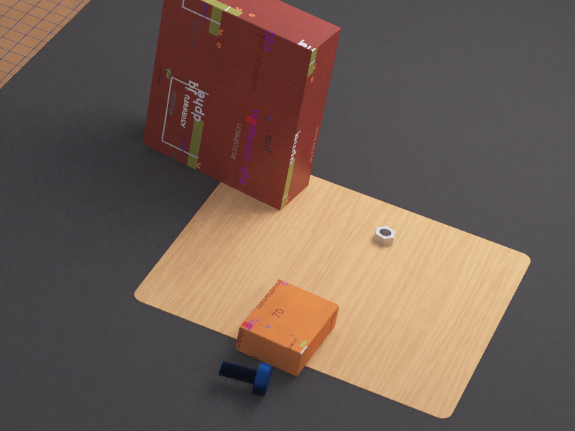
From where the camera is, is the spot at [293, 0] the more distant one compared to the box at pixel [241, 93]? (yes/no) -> Yes.
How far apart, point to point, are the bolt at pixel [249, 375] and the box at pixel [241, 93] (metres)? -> 0.33
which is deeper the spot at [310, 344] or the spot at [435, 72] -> spot at [435, 72]
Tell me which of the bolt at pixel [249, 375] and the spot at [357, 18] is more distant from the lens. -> spot at [357, 18]
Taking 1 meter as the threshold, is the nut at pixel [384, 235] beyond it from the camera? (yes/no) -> Yes.
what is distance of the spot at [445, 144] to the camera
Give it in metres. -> 2.26
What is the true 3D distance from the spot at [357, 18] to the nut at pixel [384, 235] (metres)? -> 0.43
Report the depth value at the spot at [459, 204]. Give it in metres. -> 2.18
